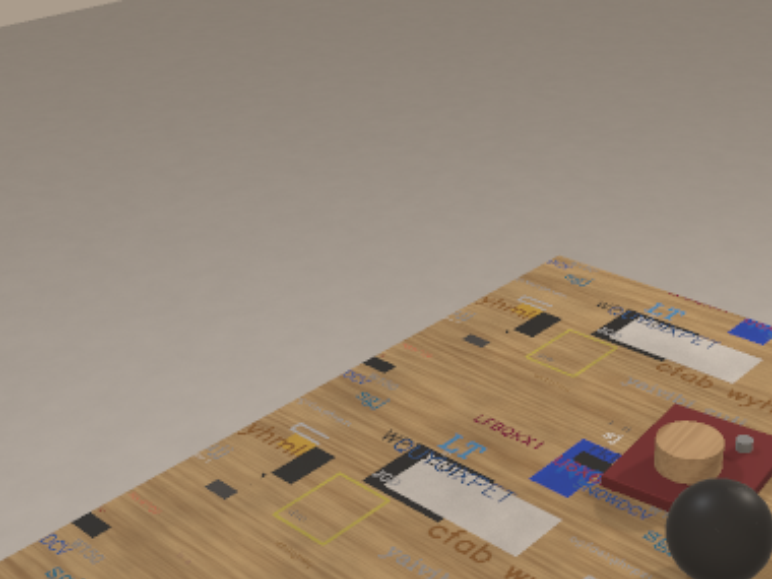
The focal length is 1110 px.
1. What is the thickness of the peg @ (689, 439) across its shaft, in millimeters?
41
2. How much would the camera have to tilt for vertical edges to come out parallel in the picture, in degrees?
27
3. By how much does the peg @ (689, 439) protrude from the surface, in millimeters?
18
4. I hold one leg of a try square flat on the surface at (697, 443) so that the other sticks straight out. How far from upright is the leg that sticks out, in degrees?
0
